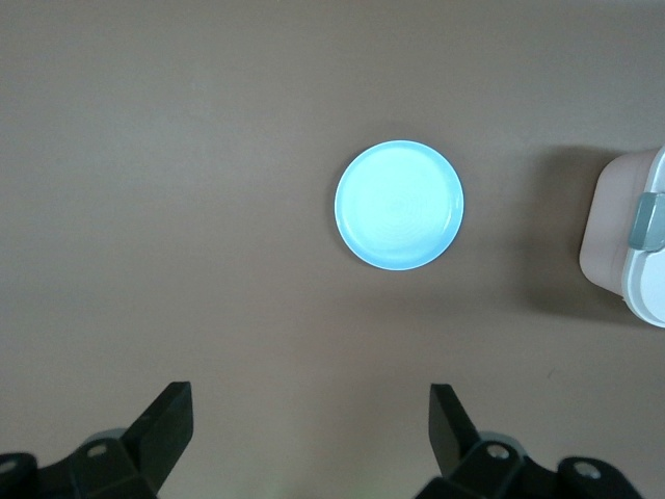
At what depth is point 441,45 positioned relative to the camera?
563mm

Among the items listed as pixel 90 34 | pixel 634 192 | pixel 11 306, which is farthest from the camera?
pixel 11 306

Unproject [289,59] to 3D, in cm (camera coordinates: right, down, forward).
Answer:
(-6.5, -27.3, 56.3)

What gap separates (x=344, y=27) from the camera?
558mm

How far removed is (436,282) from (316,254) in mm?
189

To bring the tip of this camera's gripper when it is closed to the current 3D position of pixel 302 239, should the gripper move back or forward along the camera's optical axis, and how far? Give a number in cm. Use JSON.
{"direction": "forward", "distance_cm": 43.9}

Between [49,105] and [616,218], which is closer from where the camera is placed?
[616,218]

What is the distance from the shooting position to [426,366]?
638 mm

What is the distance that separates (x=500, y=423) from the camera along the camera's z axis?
25.78 inches

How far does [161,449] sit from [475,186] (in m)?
0.561

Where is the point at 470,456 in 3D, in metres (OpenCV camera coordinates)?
(0.035, 0.053, 0.105)

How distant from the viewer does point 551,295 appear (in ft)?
2.041

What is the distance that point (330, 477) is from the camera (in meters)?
0.666

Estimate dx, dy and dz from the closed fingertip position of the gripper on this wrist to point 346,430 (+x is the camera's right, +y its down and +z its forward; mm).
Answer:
(28, 225, 488)

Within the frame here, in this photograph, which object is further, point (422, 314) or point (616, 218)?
point (422, 314)

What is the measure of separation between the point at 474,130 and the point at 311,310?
359 millimetres

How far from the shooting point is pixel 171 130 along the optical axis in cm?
57.6

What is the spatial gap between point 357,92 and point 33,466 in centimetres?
55.7

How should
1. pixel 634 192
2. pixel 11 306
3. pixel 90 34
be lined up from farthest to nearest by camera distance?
pixel 11 306, pixel 90 34, pixel 634 192

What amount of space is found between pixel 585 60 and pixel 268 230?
0.516 m

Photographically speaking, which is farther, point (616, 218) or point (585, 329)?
point (585, 329)

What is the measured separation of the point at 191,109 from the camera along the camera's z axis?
0.571 m

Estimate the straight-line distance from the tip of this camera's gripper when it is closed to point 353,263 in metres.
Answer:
0.450

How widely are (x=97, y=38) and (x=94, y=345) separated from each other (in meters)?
0.450

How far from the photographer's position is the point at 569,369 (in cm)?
64.2

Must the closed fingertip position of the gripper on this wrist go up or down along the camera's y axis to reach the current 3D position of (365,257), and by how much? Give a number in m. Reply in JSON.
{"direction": "up", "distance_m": 0.057}

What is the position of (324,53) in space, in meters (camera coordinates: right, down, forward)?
(-0.016, -0.281, 0.563)
